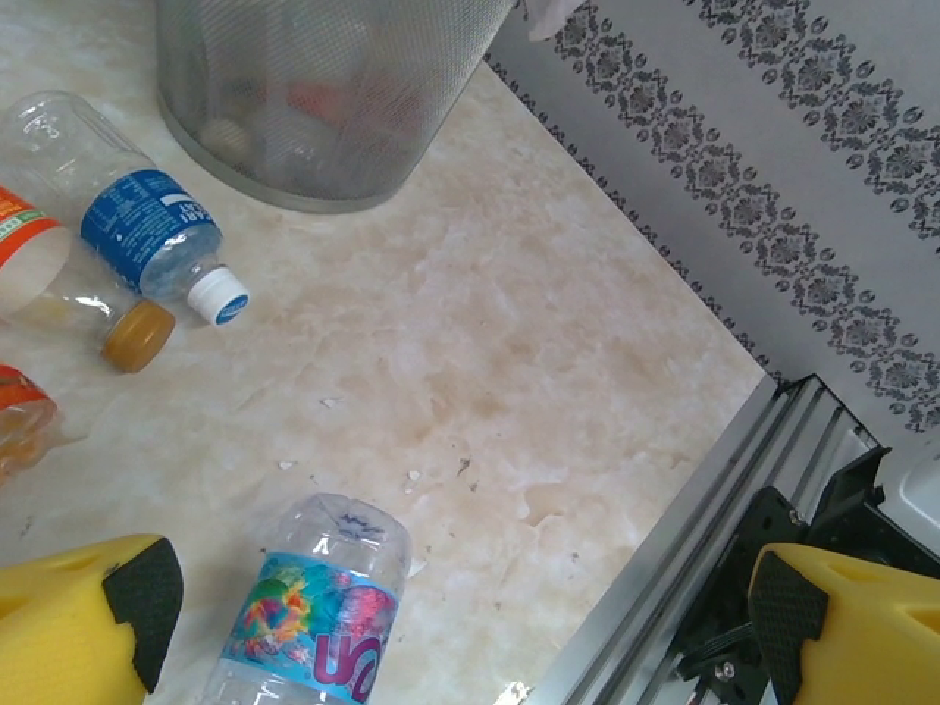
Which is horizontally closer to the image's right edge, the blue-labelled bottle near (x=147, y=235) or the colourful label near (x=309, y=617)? the colourful label
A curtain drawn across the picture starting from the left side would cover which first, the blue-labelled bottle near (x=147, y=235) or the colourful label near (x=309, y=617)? the blue-labelled bottle
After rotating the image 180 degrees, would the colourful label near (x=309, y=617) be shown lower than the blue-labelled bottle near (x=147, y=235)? no
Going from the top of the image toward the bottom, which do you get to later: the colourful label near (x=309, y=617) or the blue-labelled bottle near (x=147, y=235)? the colourful label
